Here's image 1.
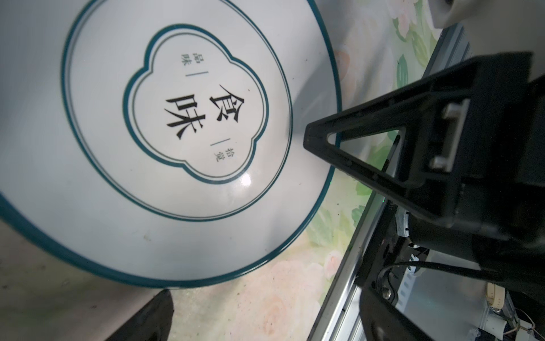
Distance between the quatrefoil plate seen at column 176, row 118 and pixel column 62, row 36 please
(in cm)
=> about 4.9 cm
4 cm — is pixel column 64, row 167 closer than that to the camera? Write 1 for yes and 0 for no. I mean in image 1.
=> 0
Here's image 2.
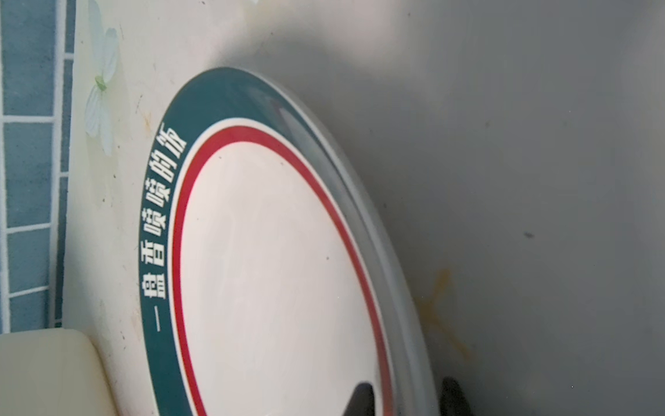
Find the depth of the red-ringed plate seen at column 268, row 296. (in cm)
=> about 15.2 cm
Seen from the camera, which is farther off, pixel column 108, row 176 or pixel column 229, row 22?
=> pixel column 108, row 176
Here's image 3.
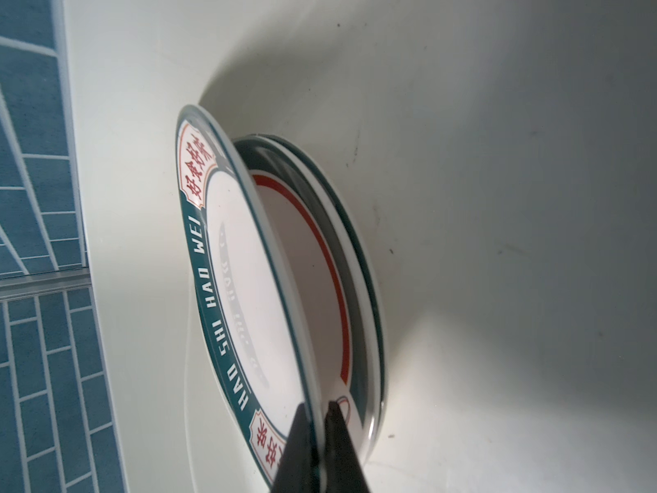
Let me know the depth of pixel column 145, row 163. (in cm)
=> about 17.3 cm
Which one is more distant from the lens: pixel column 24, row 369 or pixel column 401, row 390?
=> pixel column 24, row 369
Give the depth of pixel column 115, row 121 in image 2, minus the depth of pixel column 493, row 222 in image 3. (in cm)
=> 21.9 cm
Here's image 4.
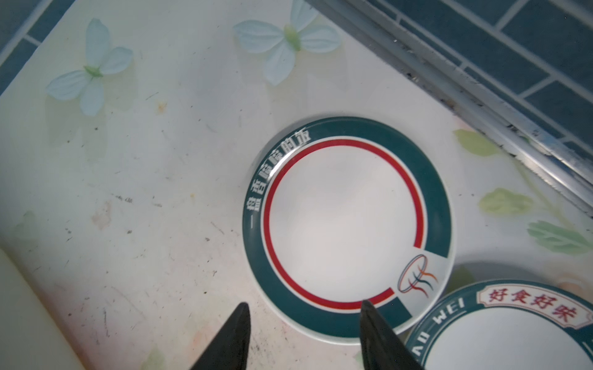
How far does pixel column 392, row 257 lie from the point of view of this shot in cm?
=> about 19.0 cm
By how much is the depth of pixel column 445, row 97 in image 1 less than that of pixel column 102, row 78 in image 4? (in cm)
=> 16.7 cm
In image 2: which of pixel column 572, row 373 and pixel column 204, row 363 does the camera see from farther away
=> pixel column 204, row 363
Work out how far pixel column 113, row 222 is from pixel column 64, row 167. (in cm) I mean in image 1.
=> about 2.9 cm
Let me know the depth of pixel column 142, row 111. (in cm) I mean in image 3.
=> about 14.2 cm
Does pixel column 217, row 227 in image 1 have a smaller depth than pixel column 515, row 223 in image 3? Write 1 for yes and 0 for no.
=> 0
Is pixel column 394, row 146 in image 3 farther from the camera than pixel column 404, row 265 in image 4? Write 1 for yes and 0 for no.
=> 0
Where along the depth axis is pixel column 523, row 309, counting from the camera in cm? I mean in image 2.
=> about 7.8 cm
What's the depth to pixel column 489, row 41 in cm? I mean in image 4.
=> about 20.6 cm
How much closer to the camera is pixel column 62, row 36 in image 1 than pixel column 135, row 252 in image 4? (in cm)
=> 14.2 cm
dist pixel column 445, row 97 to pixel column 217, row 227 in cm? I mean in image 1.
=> about 12.7 cm
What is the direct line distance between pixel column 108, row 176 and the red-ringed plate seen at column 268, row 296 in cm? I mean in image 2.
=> about 23.5 cm
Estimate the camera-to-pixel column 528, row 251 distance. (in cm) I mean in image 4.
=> about 17.8 cm
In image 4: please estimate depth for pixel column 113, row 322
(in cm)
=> about 21.6 cm
